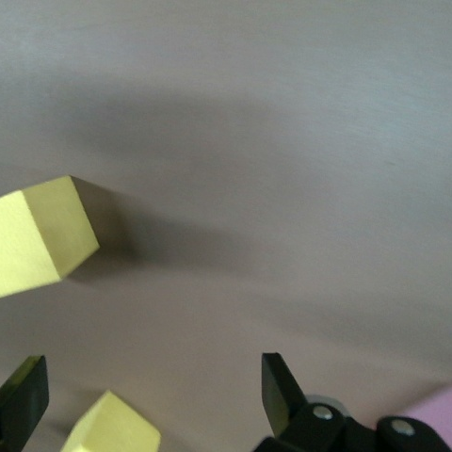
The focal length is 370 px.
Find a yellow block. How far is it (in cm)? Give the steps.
Position in the image: (27, 237)
Endpoints: (8, 194), (42, 284)
Size in the image = sqrt((42 - 8)^2 + (284 - 194)^2) = 96 px
True size: about 5.7 cm
Distance = focal length * true size / size in the image = 370 * 5.7 / 96 = 22.0 cm
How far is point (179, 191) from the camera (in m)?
0.258
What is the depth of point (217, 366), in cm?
29.4
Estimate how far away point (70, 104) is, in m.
0.255
